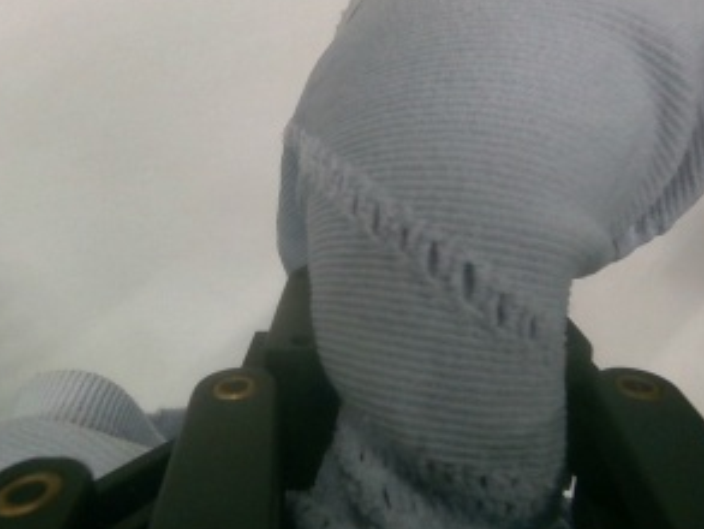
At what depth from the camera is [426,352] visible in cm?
7.1

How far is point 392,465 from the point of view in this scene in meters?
0.075

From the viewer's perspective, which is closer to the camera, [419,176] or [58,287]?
[419,176]

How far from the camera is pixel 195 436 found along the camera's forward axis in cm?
6.4

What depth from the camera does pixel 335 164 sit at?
0.252 feet

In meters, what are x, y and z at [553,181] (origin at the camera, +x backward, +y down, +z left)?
(-0.069, -0.011, -0.027)

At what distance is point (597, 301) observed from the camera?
0.338 meters

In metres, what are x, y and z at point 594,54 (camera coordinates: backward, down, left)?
(-0.070, -0.028, -0.033)

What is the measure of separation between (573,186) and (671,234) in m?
0.357

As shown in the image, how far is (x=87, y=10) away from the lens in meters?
0.285

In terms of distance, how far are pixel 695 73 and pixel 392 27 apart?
0.045 meters

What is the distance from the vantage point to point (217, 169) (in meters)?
0.286

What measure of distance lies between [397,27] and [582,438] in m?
0.065

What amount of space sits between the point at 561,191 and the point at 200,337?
226 mm

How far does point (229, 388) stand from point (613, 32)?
0.241 ft

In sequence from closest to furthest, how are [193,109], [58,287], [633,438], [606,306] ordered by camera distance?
[633,438]
[58,287]
[193,109]
[606,306]

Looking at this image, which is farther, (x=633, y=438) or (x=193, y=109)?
(x=193, y=109)

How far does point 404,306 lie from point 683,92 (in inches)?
2.01

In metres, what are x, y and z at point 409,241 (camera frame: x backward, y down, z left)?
(-0.070, -0.003, -0.008)

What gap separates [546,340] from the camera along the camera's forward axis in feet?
0.233

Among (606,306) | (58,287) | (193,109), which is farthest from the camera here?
(606,306)

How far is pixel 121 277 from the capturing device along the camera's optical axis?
26.1 cm

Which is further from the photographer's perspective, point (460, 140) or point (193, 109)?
point (193, 109)
